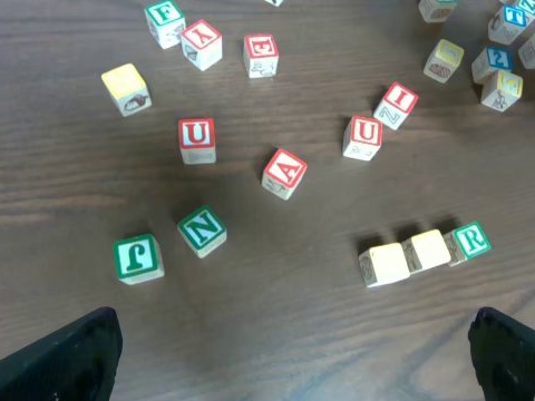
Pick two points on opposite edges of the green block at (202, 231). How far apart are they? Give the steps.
Real size ≈ 3.1 cm
Endpoints: (187, 243), (219, 219)
Size in the image = √((219 - 187)² + (243 - 219)²) = 40 px
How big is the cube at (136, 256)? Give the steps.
Real size ≈ 3.3 cm
Endpoints: (132, 238), (143, 280)
Size in the image = √((143 - 132)² + (280 - 238)²) = 43 px
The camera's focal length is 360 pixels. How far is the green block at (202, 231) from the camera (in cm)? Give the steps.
Distance from the camera = focal length × real size / size in the image = 360 × 3.1 / 40 = 27.9 cm
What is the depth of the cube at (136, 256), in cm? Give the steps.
Distance from the camera = focal length × real size / size in the image = 360 × 3.3 / 43 = 27.6 cm
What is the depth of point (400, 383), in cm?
29.9
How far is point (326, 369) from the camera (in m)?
0.293
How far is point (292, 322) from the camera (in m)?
0.302
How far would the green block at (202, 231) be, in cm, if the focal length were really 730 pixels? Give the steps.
Distance from the camera = focal length × real size / size in the image = 730 × 3.1 / 40 = 56.6 cm
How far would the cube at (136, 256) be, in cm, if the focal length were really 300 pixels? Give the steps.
Distance from the camera = focal length × real size / size in the image = 300 × 3.3 / 43 = 23.0 cm
